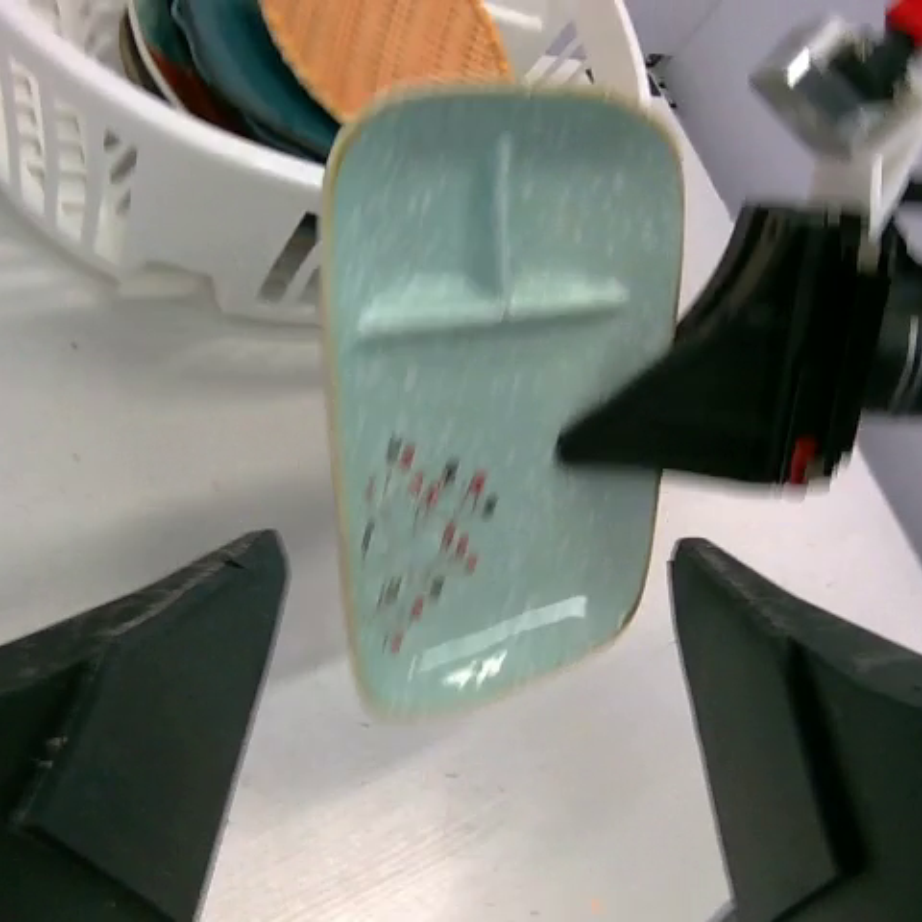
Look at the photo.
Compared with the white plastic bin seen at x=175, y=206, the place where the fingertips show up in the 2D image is lower.
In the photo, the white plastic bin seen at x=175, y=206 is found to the left of the gripper.
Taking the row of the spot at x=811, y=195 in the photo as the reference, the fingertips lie below it.
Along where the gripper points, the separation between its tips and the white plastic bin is 22.6 centimeters.
